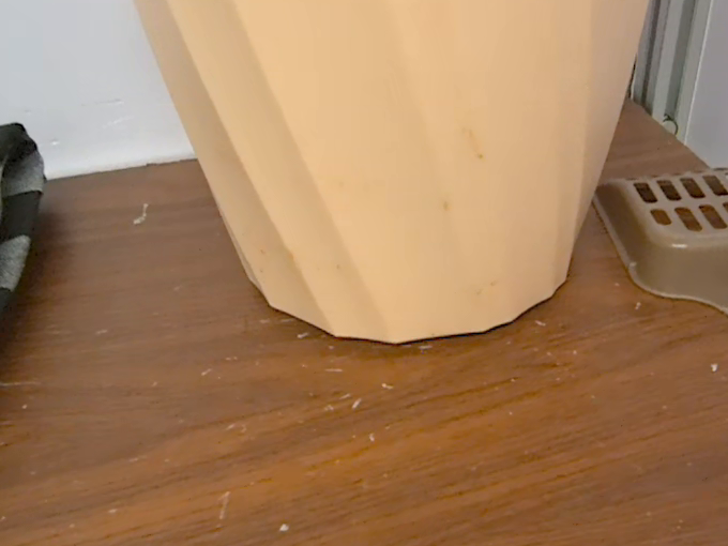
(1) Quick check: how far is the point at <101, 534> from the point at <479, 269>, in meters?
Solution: 0.155 meters
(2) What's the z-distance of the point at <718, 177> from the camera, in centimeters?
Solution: 34.2 centimeters
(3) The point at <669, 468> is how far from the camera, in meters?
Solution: 0.249 meters
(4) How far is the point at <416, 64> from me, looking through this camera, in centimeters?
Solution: 21.4 centimeters
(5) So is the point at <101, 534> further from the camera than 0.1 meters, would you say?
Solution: yes
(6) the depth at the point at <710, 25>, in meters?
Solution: 0.433 meters
